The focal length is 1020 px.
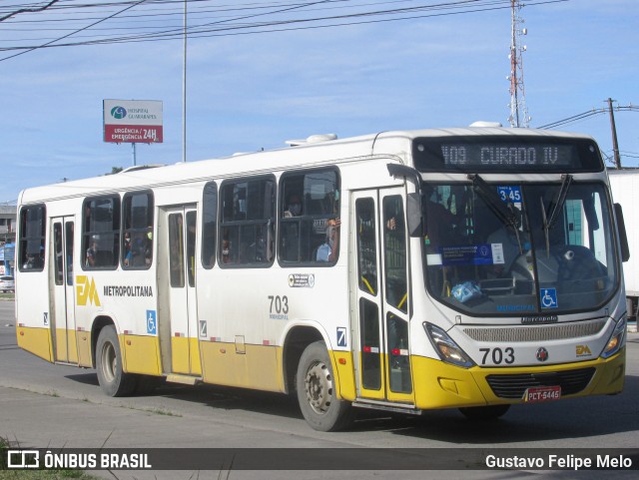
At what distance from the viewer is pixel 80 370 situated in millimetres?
19891

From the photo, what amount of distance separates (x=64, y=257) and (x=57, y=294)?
0.64 metres

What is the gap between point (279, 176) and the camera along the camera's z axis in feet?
39.4

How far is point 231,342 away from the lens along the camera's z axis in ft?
41.9

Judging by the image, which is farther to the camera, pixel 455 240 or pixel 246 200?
pixel 246 200

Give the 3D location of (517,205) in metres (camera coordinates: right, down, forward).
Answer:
(2.00, -0.35, 10.29)

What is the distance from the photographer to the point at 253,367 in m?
12.3

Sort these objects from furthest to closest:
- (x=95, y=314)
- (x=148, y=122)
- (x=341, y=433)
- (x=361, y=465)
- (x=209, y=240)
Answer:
1. (x=148, y=122)
2. (x=95, y=314)
3. (x=209, y=240)
4. (x=341, y=433)
5. (x=361, y=465)

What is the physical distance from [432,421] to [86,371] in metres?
9.36

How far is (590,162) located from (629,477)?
3.71 metres

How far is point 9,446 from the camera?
32.1ft

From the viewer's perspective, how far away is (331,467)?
8992 mm

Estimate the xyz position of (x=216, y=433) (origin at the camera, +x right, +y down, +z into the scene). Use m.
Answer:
(-1.13, 2.12, 11.20)

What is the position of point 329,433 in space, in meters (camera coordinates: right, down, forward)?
(0.11, 2.11, 11.13)

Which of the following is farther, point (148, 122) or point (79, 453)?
point (148, 122)

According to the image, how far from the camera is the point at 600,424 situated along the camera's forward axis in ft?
37.4

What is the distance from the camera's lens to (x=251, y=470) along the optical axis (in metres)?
8.96

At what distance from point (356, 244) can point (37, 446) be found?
3.86 m

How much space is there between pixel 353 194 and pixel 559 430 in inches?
134

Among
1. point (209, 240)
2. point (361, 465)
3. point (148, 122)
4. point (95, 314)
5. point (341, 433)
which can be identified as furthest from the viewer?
point (148, 122)

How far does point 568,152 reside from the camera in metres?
10.8

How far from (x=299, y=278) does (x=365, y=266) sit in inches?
44.2
